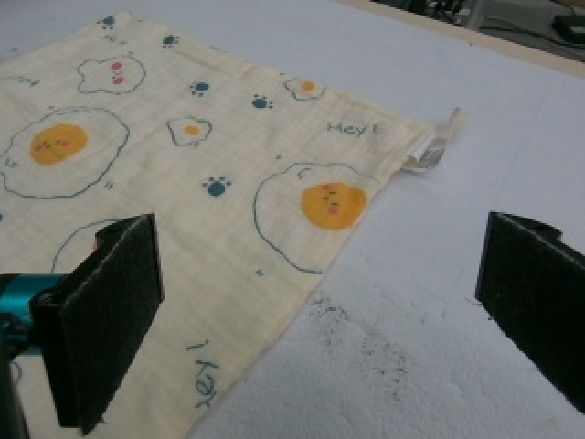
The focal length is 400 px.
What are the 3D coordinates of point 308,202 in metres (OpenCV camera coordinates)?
(0.008, -0.009, 0.218)

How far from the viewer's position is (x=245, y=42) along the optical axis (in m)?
0.331

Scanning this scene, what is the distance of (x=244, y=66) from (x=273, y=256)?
180mm

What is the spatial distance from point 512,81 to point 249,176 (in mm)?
224

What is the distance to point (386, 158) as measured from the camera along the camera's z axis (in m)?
0.245

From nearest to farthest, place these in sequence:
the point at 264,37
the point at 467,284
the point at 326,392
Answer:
the point at 326,392 < the point at 467,284 < the point at 264,37

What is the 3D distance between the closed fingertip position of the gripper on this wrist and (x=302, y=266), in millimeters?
81

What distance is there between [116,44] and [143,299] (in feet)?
1.002

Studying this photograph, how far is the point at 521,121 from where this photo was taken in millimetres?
275

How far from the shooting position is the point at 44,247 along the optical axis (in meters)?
0.191

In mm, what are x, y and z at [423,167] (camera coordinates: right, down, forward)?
(78, -31, 241)

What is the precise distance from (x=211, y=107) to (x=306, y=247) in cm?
13.3

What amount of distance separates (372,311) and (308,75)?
19.5 cm

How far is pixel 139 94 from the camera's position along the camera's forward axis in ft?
0.911

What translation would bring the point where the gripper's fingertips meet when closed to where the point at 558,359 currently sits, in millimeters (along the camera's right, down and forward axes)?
(45, 20, -37)

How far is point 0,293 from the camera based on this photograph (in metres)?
0.070

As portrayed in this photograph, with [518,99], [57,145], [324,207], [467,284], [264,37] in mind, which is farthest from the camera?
[264,37]

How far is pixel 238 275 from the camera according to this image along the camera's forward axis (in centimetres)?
18.6

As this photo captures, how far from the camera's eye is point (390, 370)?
0.161 metres

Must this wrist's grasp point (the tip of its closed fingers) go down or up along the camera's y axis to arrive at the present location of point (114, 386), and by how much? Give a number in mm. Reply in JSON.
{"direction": "down", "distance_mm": 26}

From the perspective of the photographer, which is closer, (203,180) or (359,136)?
(203,180)

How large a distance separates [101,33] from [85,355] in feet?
1.146

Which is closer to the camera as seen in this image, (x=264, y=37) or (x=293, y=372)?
(x=293, y=372)

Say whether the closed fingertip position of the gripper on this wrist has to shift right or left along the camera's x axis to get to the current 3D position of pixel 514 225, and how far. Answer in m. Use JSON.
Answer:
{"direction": "right", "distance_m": 0.044}

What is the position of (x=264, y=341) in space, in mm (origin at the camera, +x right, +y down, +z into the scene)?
(-12, 51, 167)

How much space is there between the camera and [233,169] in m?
0.232

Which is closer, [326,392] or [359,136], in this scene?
[326,392]
